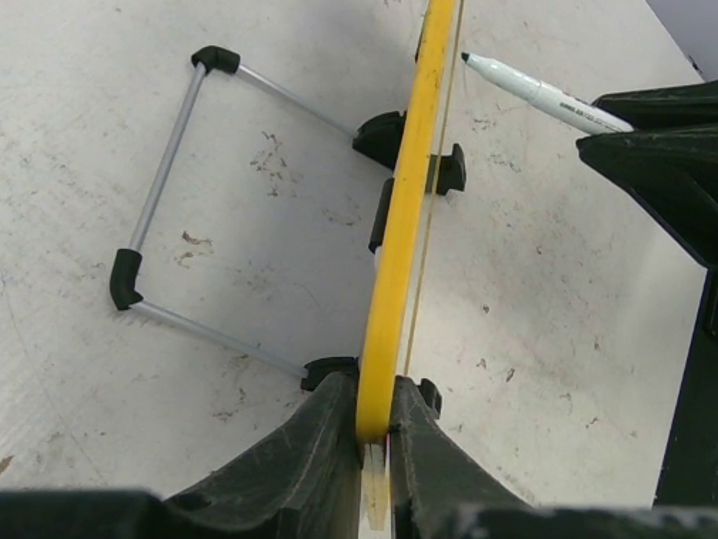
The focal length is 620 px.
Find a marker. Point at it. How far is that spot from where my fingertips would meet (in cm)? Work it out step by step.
Where the fingertips would meet: pixel (372, 388), depth ~ 14.9 cm
Marker: pixel (528, 88), depth ~ 23.1 cm
Forward = object depth - fingertip depth = 23.1 - 14.9 = 8.2 cm
Right of the fingertips ~ 5.6 cm
Down from the fingertips ~ -10.3 cm
Straight-line distance = sqrt(forward**2 + right**2 + down**2) = sqrt(8.2**2 + 5.6**2 + (-10.3)**2) = 14.3 cm
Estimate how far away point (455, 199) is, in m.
0.404
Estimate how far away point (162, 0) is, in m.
0.318
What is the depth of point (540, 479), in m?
0.382
